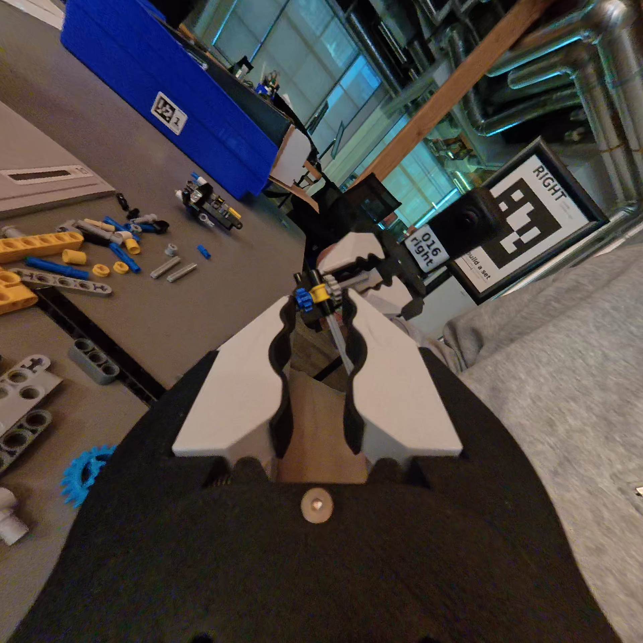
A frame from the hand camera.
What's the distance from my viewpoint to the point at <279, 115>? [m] Somewhere near 0.412 m.
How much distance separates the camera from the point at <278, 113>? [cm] 41.1 cm or so.
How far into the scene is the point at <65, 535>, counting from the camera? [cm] The point at <65, 535> sits about 8.9 cm away.
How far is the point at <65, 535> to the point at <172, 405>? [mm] Looks like 66 mm.
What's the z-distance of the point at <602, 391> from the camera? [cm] Its depth is about 20.7 cm.
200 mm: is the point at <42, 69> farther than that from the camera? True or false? True
